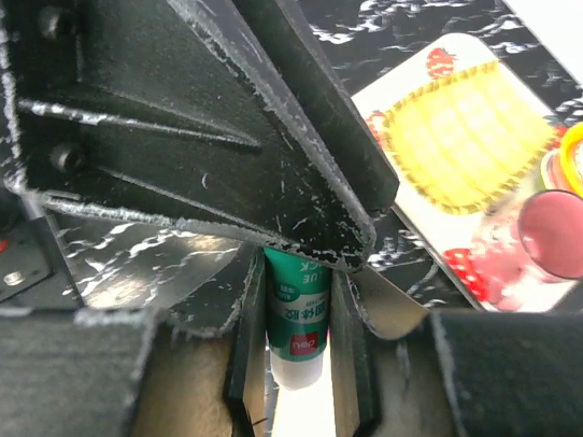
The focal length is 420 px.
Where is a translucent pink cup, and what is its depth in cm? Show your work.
Location: (553, 238)
Endpoints: (517, 203), (555, 282)
Span in pixels = sqrt((555 - 517)**2 + (282 - 203)**2) = 88 px
Real span ~ 7.9 cm
Distance from the camera = focal length * real span / span in pixels = 420 * 7.9 / 88 = 37.7 cm
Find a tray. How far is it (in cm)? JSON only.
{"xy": [418, 82], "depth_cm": 57.2}
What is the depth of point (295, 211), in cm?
9.2
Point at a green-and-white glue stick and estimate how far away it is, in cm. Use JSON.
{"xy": [298, 321], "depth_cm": 12.0}
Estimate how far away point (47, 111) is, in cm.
8.6
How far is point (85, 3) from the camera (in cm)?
8.4
